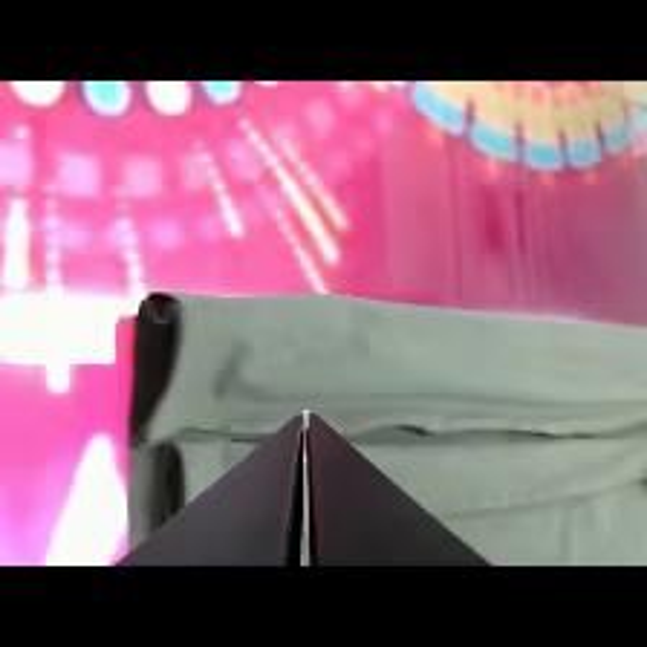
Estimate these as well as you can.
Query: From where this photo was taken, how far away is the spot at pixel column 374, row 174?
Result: Approximately 46.7 cm.
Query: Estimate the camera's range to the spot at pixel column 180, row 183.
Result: Approximately 38.5 cm.
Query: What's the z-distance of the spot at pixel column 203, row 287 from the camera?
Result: Approximately 38.7 cm.
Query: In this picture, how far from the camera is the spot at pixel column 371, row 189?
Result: Approximately 46.5 cm.
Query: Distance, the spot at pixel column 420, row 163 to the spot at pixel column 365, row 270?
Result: Approximately 9.7 cm.
